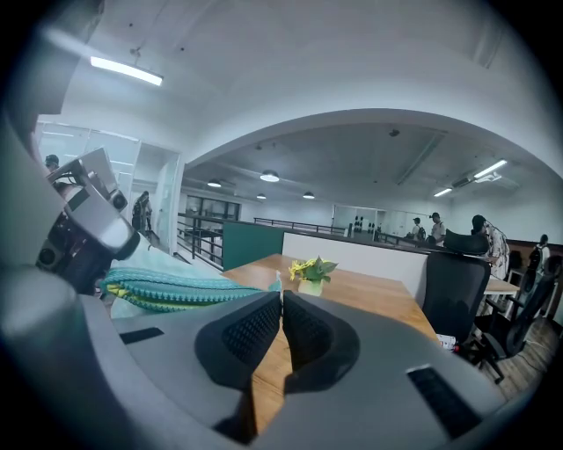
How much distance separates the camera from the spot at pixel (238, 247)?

1.27m

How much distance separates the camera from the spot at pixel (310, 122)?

1.21m

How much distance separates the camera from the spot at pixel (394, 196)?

3.82m

